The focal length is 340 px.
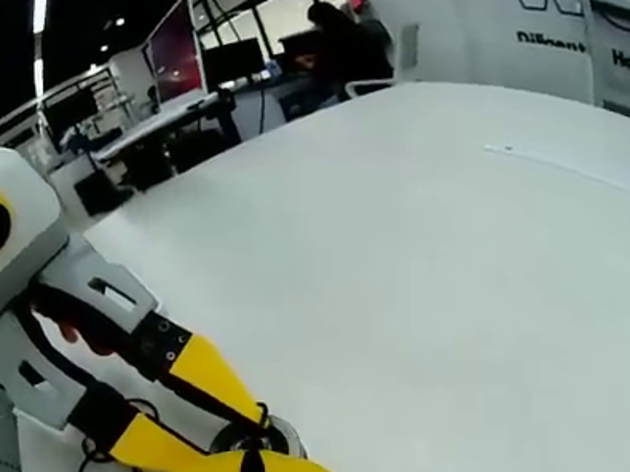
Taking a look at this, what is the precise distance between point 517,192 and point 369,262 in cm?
17.9

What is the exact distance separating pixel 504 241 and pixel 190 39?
0.613 m

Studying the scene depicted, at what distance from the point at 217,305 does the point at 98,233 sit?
33.4 cm

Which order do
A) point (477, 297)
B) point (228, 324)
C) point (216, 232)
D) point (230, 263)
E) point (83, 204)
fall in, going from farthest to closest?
point (83, 204) > point (216, 232) > point (230, 263) > point (228, 324) > point (477, 297)

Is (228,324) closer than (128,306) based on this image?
No

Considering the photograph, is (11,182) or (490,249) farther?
(490,249)

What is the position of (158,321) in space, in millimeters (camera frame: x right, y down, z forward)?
(-64, 35, 125)

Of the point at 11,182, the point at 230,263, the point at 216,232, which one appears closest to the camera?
the point at 11,182

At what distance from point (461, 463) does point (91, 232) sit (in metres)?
0.547

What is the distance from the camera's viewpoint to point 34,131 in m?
3.252

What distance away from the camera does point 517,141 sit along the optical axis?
1.323ft

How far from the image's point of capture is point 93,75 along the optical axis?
11.623 feet

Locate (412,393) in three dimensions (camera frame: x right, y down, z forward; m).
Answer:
(0.050, 0.073, 0.146)

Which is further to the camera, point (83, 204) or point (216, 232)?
point (83, 204)

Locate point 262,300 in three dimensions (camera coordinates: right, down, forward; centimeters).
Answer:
(-3.6, 4.4, 22.6)

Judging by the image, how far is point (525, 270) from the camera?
0.653ft

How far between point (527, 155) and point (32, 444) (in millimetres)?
564

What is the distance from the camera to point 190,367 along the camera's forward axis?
0.117 m

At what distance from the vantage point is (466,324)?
0.174 metres

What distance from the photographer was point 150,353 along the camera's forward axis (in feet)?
0.376

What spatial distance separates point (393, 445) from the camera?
0.125 meters

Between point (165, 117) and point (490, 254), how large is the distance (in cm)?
57.8

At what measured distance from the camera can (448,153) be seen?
1.278 ft
